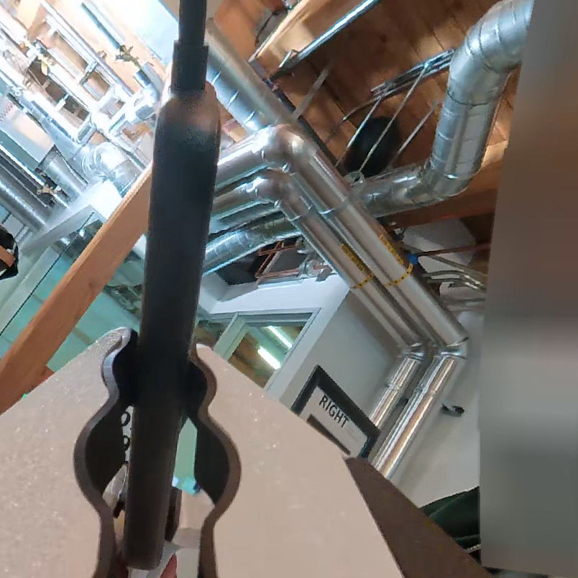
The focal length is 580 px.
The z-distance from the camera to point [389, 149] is 366.6 cm.
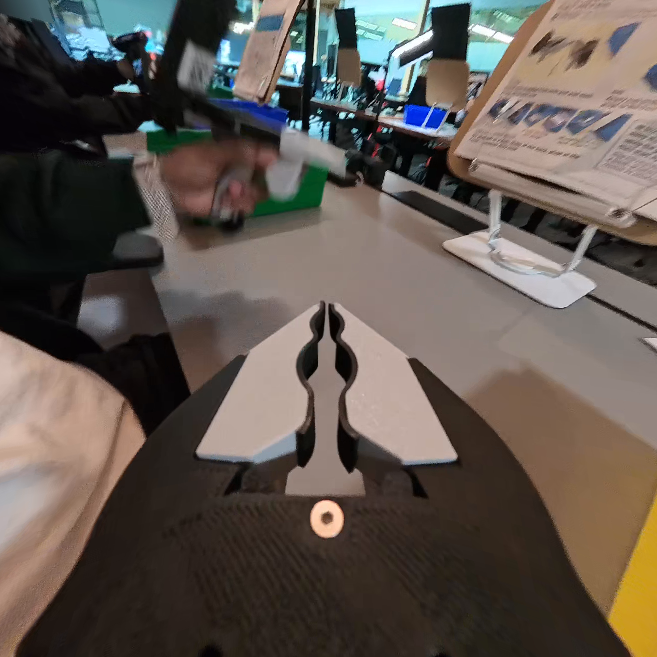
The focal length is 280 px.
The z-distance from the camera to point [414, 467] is 6.3 cm.
